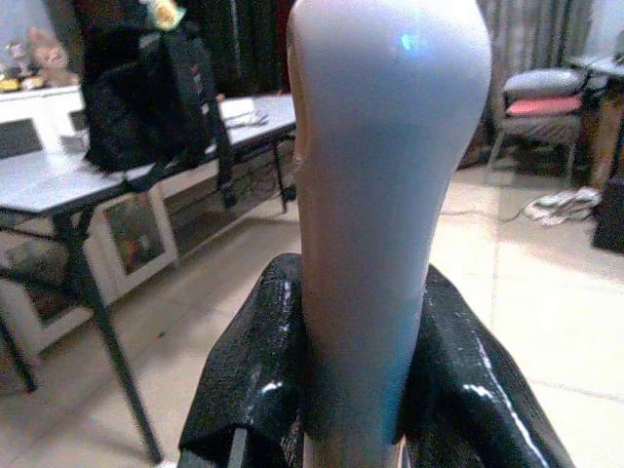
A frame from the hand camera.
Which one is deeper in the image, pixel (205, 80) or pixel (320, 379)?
Pixel (205, 80)
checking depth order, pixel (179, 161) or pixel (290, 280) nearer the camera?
Pixel (290, 280)
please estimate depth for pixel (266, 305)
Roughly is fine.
7 cm
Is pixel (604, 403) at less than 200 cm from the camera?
Yes
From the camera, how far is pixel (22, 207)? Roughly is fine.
62 cm
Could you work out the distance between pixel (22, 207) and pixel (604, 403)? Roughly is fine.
124 cm
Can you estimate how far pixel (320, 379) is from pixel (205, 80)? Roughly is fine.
79 cm
